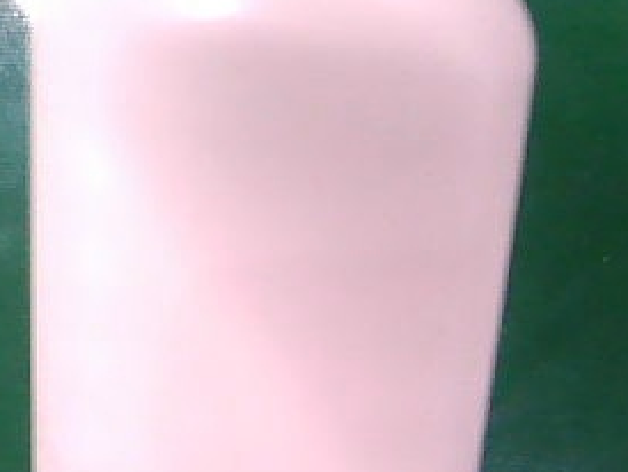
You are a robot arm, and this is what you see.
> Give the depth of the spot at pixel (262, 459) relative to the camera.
3.8 inches
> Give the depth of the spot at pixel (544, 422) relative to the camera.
10.1 inches
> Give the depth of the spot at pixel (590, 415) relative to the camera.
10.1 inches
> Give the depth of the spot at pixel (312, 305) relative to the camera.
3.7 inches
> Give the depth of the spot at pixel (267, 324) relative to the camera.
3.7 inches
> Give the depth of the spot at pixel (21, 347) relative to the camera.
10.3 inches
